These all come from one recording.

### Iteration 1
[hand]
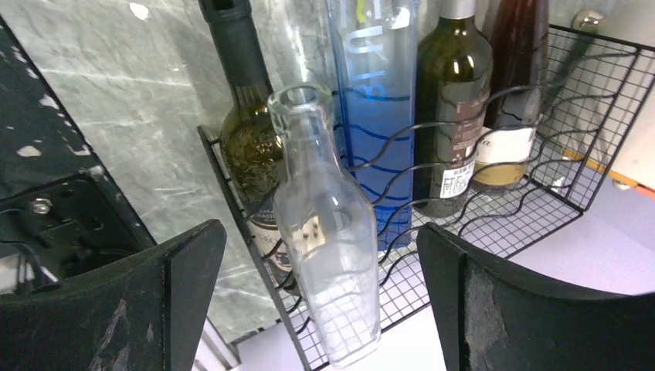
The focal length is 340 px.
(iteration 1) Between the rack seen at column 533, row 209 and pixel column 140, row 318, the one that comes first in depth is pixel column 140, row 318.

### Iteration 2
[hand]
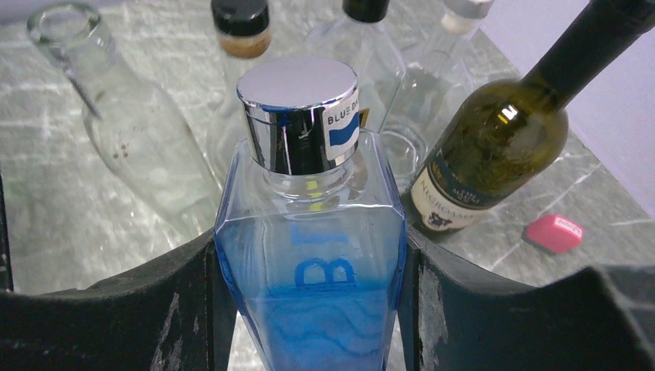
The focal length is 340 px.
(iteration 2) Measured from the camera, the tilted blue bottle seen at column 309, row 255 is 10.2 centimeters away.
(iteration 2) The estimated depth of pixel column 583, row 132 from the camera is 47.8 centimeters.
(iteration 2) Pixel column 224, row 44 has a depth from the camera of 17.6 centimeters.
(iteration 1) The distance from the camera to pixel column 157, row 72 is 25.0 centimeters.
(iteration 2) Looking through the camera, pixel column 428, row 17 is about 56.9 centimeters away.
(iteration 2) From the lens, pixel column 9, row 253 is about 34.0 centimeters away.
